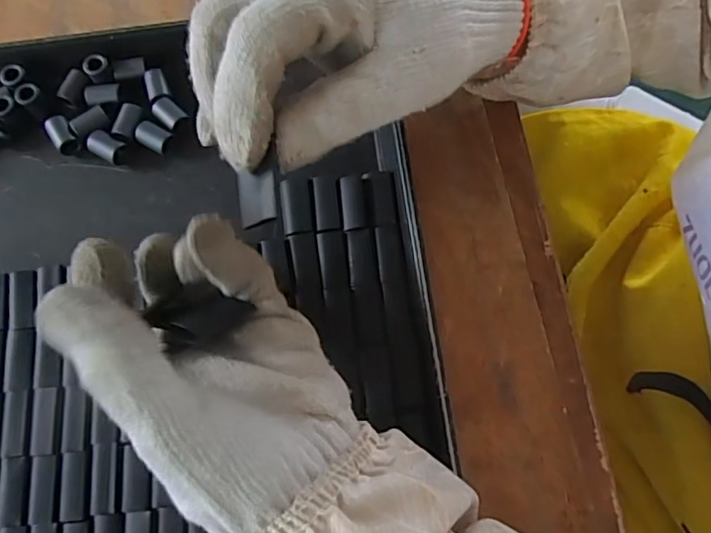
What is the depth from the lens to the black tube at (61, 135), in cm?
32.5
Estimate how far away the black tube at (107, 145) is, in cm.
32.1
